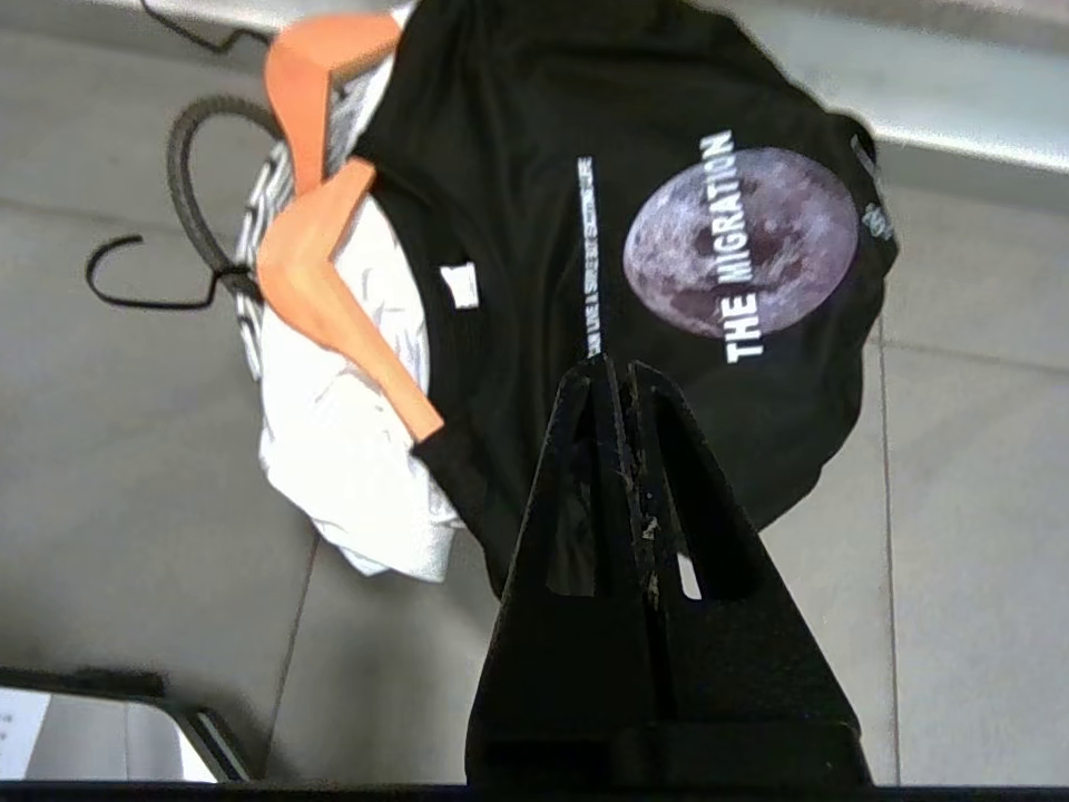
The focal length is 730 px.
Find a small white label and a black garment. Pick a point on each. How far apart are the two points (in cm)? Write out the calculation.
Small white label: pixel (458, 276), depth ≈ 45.1 cm
Black garment: pixel (606, 157), depth ≈ 47.4 cm
Offset across the image ≈ 12.4 cm
Depth offset = 47.4 − 45.1 = 2.3 cm
Distance = √(offset across the image² + depth offset²) = √(12.4² + 2.3²) = 12.6 cm
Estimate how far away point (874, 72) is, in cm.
82.0
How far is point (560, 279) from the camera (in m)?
0.453
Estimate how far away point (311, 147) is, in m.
0.468
